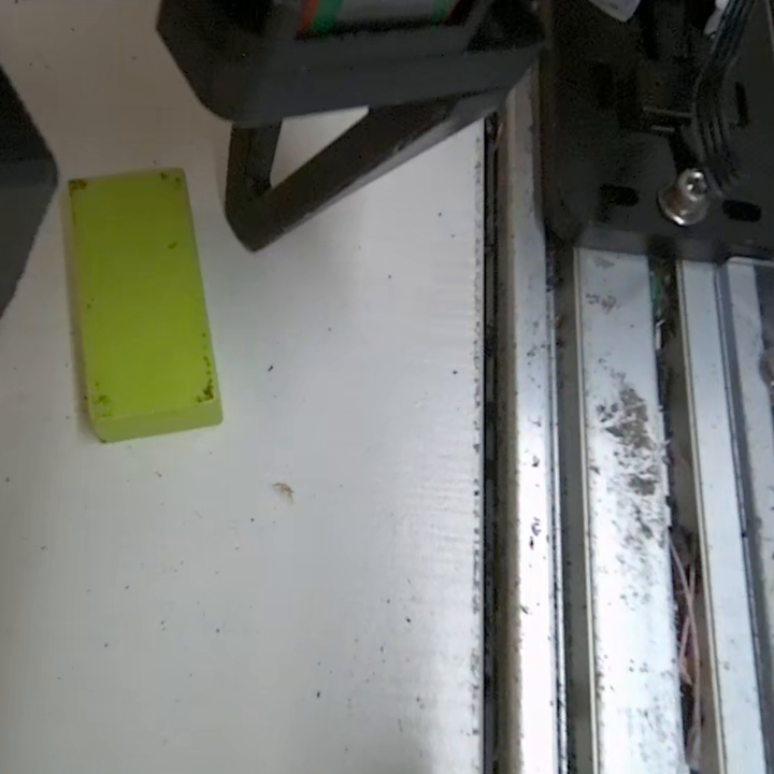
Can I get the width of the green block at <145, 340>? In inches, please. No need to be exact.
About 1 in
